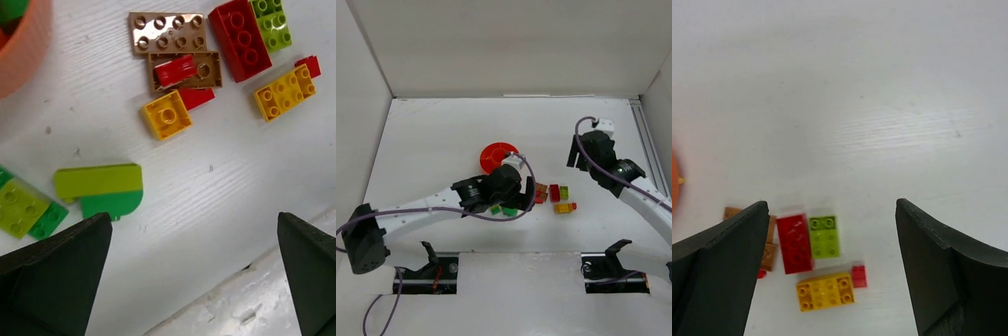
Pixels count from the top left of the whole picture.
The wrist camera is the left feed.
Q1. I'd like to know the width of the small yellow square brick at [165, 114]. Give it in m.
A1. 0.035

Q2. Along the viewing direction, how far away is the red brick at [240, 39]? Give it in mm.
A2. 265

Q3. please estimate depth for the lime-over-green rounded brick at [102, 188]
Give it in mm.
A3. 226

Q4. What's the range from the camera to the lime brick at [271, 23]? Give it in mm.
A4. 265

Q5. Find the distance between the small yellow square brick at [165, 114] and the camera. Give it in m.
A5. 0.247

